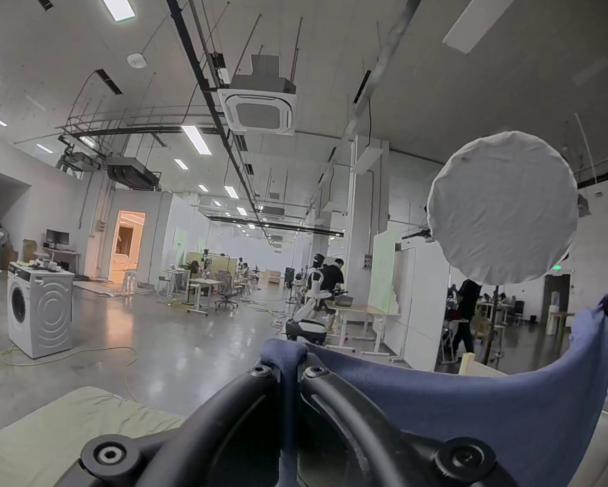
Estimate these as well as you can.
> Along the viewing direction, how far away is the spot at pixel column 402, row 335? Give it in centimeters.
352.5 centimeters
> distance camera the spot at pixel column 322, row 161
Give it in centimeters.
782.6 centimeters
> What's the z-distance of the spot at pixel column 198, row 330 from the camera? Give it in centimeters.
384.7 centimeters
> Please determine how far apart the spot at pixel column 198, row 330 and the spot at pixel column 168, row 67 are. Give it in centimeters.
549.5 centimeters
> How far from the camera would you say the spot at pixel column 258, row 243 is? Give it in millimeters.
7613 millimeters
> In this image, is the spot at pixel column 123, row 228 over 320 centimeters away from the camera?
yes
